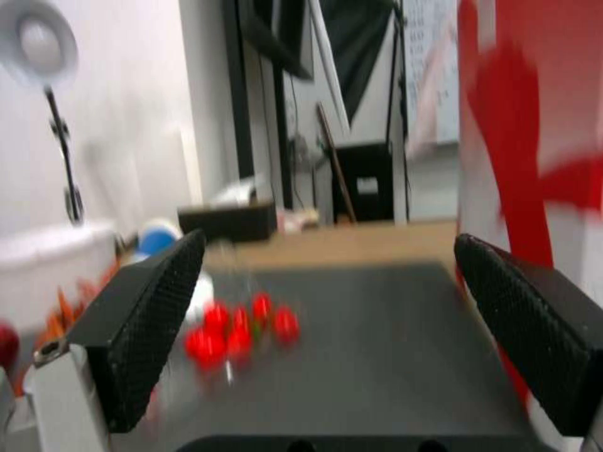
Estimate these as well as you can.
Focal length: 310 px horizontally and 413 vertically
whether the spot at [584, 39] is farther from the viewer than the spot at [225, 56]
no
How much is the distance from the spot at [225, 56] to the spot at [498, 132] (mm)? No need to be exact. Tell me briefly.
Best guess: 923 millimeters.
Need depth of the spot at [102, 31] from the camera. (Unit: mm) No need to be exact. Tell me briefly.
Maybe 834 millimeters.
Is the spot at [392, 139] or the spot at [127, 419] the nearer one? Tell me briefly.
The spot at [127, 419], by the look of it.
